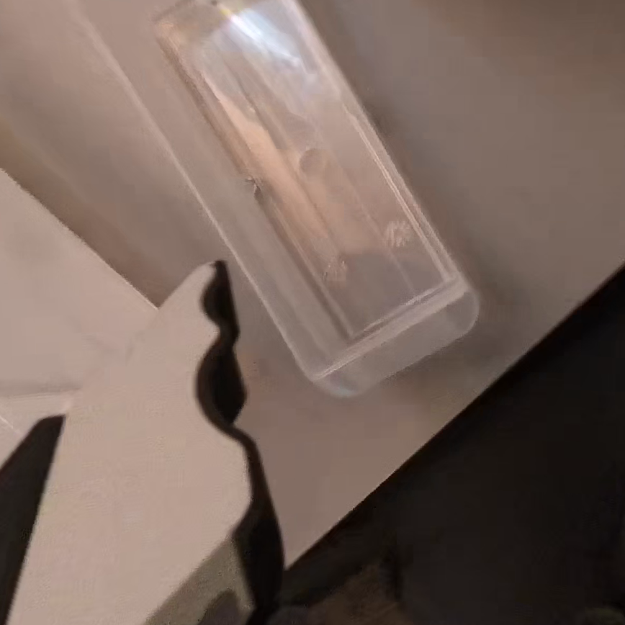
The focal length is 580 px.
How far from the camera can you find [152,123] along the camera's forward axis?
227mm

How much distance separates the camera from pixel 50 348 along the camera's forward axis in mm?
249

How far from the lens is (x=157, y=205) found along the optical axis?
0.758 ft

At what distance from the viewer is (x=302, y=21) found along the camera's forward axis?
207mm

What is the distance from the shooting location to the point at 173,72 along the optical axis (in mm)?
223

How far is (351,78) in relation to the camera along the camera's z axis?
0.204m

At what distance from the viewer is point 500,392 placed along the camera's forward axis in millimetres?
205

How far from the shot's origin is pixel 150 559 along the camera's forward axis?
7.2 cm
